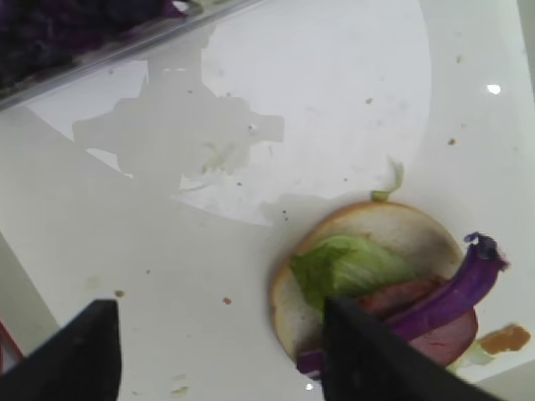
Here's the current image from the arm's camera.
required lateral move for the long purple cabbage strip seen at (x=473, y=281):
Right.
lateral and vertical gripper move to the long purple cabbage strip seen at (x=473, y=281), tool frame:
9.6 centimeters to the right / 2.0 centimeters down.
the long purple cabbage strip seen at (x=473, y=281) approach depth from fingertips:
6.4 centimeters.
